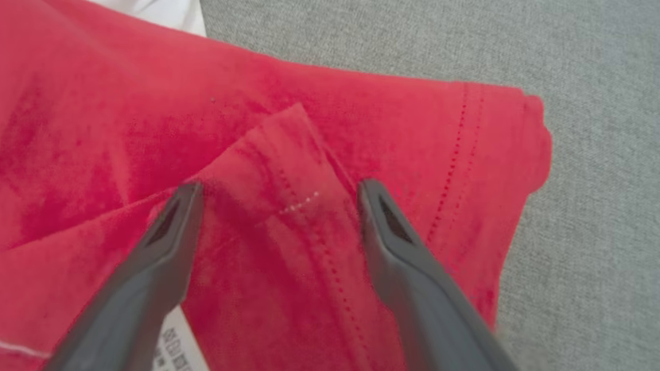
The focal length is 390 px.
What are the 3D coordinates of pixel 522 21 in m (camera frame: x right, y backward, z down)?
(0.087, -0.183, -0.075)

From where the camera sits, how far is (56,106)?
98 mm

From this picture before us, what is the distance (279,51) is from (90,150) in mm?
78

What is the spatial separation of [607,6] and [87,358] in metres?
0.256

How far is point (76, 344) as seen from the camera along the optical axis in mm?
60

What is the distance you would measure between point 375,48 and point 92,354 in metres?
0.141

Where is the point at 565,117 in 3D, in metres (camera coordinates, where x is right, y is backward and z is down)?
(0.097, -0.168, -0.028)

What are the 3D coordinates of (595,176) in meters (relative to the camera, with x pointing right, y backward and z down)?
(0.104, -0.162, -0.003)

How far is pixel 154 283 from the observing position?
74 millimetres

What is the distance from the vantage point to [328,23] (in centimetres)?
15.8

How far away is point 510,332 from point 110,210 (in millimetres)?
132

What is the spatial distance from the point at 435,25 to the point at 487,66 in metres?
0.028

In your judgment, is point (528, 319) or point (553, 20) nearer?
point (528, 319)

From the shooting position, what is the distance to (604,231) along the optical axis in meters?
0.155

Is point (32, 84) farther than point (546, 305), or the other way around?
point (546, 305)

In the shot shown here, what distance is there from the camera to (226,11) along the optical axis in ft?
0.490

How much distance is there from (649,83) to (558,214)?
0.300 ft

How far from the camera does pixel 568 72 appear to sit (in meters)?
0.178

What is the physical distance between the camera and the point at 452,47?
168mm

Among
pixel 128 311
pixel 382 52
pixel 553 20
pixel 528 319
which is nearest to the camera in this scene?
pixel 128 311

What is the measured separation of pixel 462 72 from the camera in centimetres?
16.4

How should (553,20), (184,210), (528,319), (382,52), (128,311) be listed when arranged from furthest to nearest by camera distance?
(553,20) > (382,52) > (528,319) > (184,210) > (128,311)

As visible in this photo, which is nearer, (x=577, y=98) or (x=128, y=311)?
(x=128, y=311)
